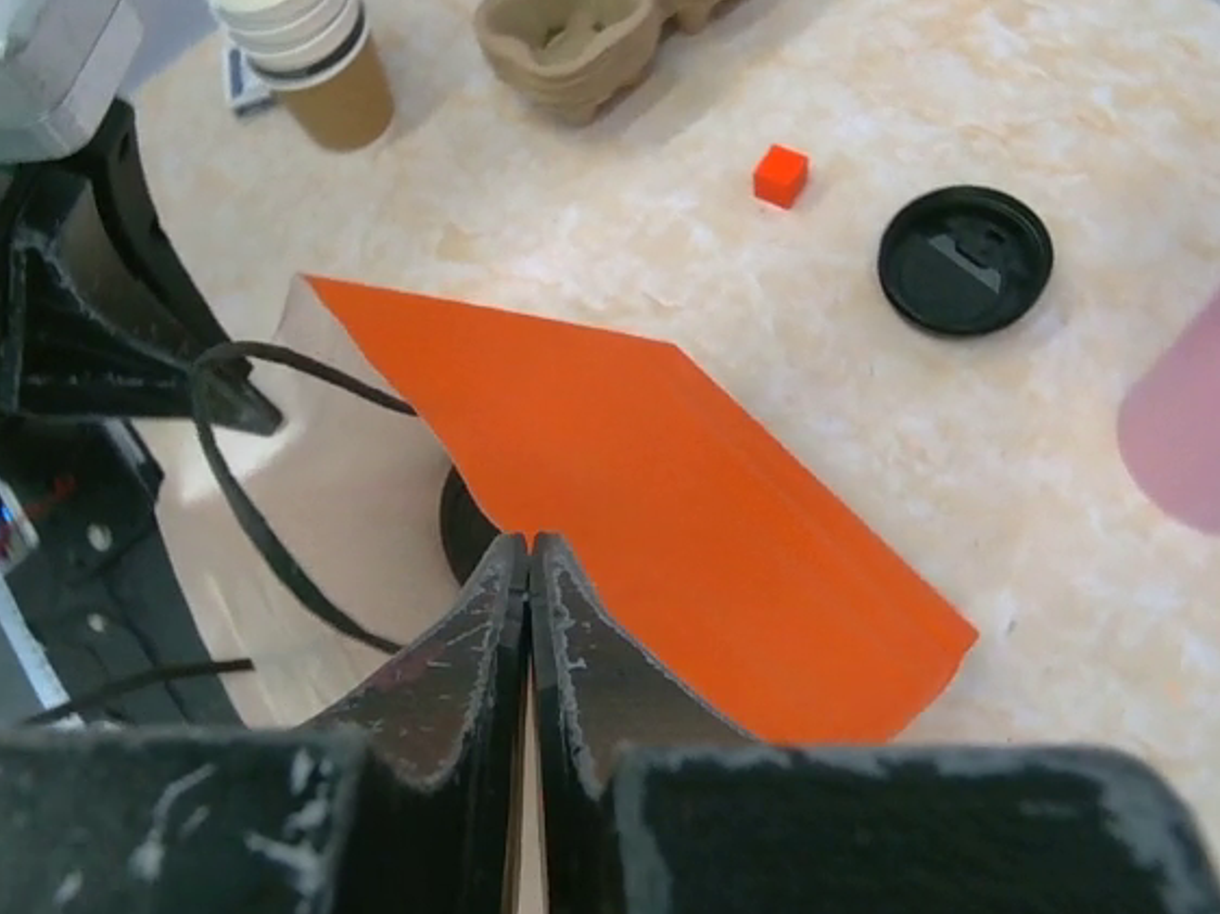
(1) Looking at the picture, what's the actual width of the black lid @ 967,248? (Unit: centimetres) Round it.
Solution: 9 centimetres
